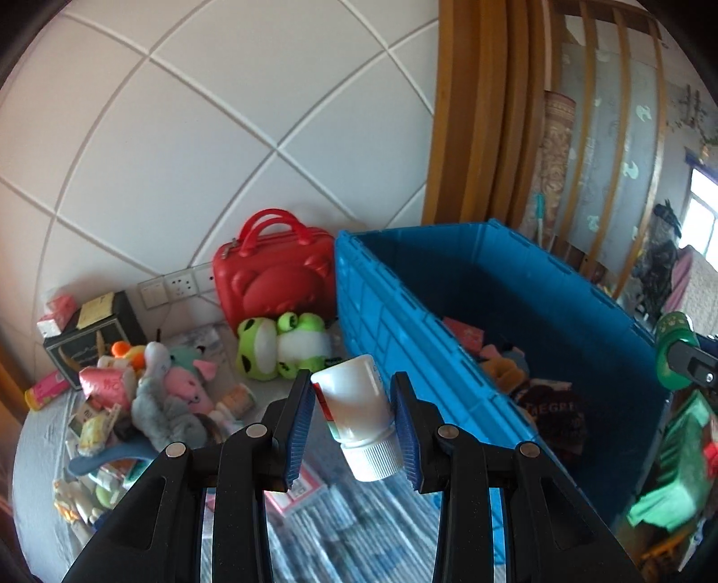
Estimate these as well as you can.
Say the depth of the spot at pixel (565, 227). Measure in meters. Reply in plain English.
Relative to the camera, the spot at pixel (565, 227) sits at a depth of 1.125 meters.
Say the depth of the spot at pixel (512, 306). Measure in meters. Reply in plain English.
Relative to the camera, the spot at pixel (512, 306) sits at a depth of 0.586 meters.
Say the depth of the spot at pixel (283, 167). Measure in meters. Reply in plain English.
Relative to the camera, the spot at pixel (283, 167) sits at a depth of 0.606 meters.
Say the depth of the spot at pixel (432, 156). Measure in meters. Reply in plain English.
Relative to the camera, the spot at pixel (432, 156) sits at a depth of 0.697 meters.
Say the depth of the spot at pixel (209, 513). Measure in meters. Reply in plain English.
Relative to the camera, the spot at pixel (209, 513) sits at a depth of 0.312 meters.
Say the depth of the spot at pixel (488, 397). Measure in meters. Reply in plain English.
Relative to the camera, the spot at pixel (488, 397) sits at a depth of 0.219 meters.
